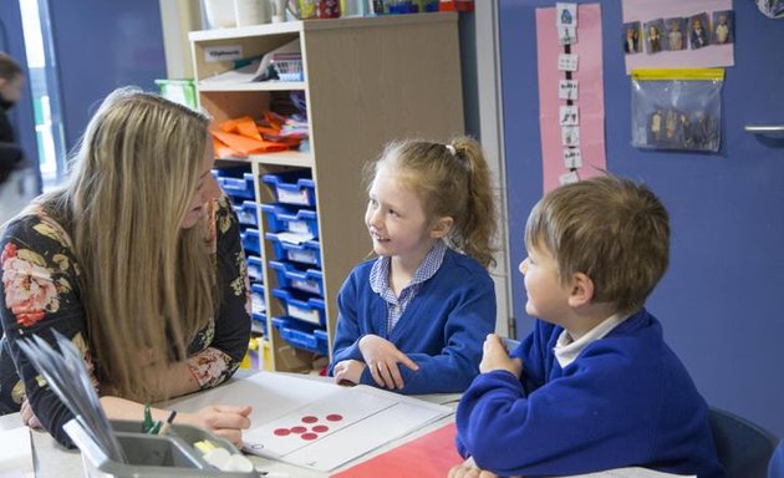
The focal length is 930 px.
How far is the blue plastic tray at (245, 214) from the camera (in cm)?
327.3
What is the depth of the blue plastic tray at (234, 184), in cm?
327.8
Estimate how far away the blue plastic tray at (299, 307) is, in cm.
311.9
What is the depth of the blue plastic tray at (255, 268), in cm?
334.8
